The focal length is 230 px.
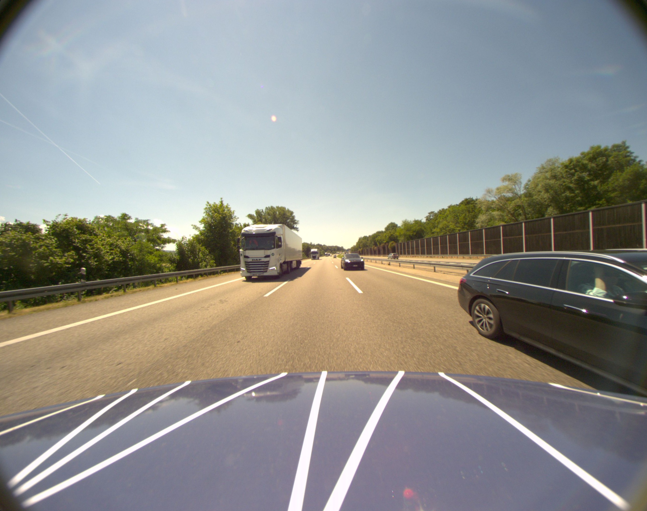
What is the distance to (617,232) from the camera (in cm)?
2171

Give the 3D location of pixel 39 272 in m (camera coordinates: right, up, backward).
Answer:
(-13.64, -0.70, -10.85)

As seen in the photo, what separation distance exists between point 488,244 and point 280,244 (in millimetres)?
39078

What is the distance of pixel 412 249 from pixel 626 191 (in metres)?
44.1

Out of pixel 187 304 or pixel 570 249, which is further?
pixel 570 249

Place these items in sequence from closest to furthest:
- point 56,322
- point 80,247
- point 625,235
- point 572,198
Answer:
point 56,322, point 80,247, point 625,235, point 572,198

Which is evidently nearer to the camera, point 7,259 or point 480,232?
point 7,259

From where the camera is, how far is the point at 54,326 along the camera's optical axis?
6.00 m

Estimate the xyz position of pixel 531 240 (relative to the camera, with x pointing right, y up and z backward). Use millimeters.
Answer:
(28167, 2368, -30986)

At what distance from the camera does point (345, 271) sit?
848 inches

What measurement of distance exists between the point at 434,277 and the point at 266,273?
11266mm

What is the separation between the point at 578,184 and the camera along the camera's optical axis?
1406 inches

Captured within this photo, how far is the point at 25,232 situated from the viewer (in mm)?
11660

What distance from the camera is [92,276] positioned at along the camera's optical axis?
41.2 ft

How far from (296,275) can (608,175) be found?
49237mm

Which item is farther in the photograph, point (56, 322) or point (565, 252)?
point (565, 252)

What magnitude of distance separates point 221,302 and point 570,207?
58859 mm

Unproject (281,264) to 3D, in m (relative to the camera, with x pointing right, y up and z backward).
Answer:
(-3.09, -0.43, -16.09)

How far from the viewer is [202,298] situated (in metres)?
9.47

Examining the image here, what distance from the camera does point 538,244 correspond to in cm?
2996

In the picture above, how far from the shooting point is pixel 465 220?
196 ft

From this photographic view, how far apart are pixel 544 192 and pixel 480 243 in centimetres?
1380

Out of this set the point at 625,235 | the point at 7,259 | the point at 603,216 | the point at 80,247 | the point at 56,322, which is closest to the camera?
the point at 56,322
